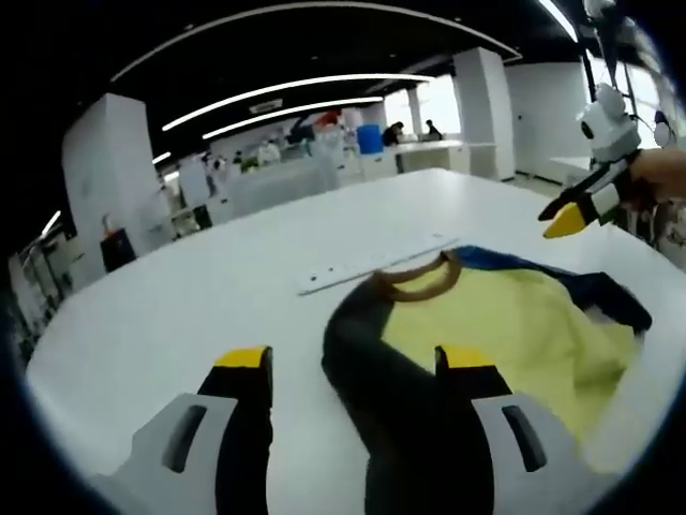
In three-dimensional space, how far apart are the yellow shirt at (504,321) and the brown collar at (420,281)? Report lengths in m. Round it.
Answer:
0.12 meters
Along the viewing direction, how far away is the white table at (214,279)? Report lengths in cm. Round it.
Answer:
40 centimeters
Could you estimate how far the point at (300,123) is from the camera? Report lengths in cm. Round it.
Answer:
512 centimeters
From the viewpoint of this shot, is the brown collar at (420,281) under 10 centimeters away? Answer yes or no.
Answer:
No
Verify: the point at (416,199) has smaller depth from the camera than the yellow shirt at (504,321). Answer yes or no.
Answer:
No
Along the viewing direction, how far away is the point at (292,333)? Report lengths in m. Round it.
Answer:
0.25 meters
